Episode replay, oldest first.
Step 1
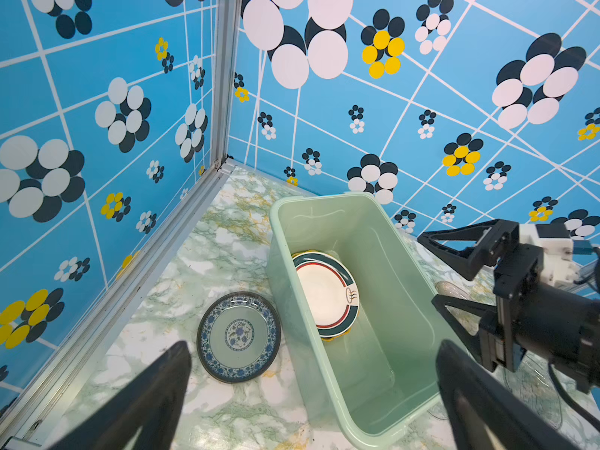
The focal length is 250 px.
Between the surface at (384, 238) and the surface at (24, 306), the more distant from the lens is the surface at (384, 238).
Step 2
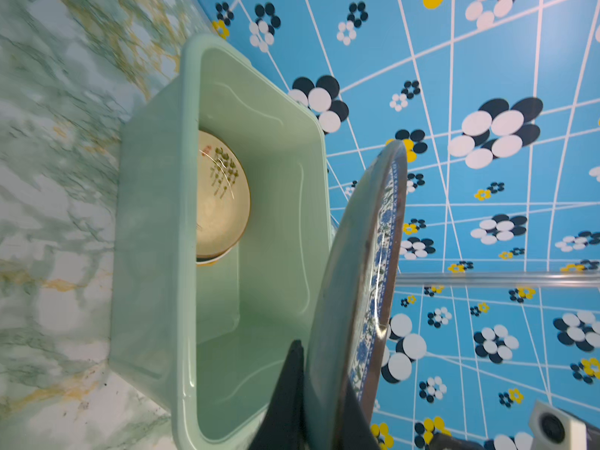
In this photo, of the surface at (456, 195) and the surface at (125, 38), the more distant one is the surface at (456, 195).
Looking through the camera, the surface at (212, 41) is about 24.9 cm away.
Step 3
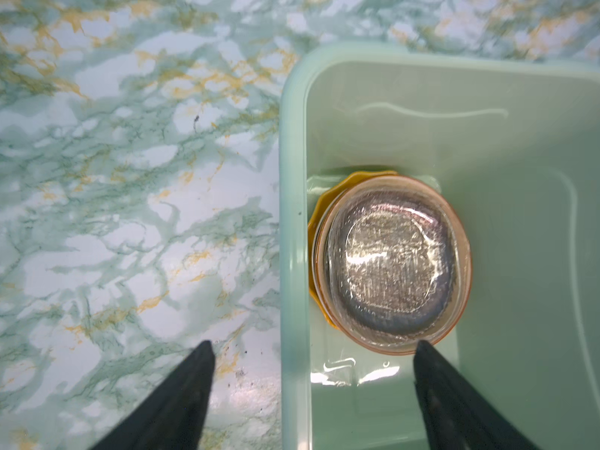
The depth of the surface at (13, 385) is 27.4 cm.
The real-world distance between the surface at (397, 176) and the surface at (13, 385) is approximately 44.4 cm.
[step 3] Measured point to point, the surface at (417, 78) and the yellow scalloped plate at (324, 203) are 15.3 cm apart.
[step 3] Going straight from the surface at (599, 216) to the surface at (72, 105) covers 52.5 cm.
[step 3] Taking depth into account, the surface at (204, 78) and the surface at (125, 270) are 23.6 cm apart.
